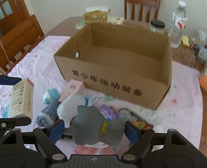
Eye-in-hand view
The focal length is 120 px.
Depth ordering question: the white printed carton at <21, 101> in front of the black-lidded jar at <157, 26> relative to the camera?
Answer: yes
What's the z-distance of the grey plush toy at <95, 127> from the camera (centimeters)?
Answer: I'd say 12.3cm.
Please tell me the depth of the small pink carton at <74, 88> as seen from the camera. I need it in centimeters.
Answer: Roughly 31.5cm.
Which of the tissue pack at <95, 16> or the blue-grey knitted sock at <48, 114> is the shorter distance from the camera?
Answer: It looks like the blue-grey knitted sock is nearer.
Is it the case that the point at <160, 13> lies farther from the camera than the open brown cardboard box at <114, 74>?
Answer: yes
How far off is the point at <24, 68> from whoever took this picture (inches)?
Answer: 17.0in from the camera.
